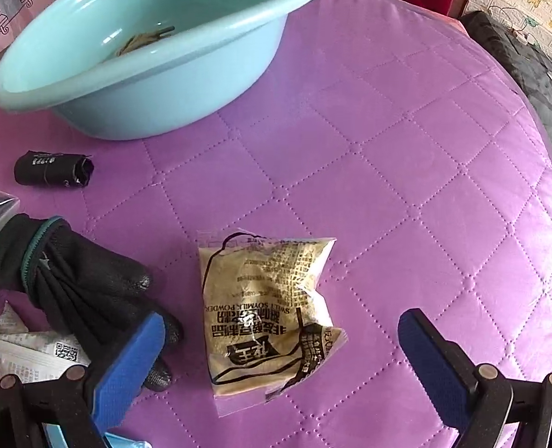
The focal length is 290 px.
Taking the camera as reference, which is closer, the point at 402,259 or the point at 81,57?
the point at 402,259

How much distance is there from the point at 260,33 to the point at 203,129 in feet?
0.273

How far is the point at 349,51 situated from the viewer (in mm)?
230

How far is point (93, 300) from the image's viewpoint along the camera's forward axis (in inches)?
4.90

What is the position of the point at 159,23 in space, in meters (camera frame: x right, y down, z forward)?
(-0.132, -0.226, 0.242)

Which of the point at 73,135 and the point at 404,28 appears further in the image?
the point at 404,28

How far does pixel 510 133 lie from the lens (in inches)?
7.47

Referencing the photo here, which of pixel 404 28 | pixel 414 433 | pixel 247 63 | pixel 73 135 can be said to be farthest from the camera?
pixel 404 28

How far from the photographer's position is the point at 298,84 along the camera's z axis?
0.692 ft

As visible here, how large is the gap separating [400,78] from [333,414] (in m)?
0.260

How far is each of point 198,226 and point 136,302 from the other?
0.059 m

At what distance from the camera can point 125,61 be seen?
0.091 metres

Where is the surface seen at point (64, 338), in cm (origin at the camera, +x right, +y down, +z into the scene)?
(-12.5, 6.6, 12.3)

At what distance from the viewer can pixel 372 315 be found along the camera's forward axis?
142 millimetres

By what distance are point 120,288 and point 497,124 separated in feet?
1.036

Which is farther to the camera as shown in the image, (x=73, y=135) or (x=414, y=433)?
(x=73, y=135)

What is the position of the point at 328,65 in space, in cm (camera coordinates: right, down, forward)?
(4.5, -14.1, 22.1)

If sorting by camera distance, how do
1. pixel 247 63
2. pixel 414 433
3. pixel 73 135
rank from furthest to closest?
pixel 73 135
pixel 247 63
pixel 414 433

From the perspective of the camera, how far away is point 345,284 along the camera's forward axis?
14.9 centimetres

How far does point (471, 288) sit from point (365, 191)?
93 millimetres

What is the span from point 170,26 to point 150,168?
0.190 meters

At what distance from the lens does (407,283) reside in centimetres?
14.7

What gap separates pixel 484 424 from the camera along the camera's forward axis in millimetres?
40
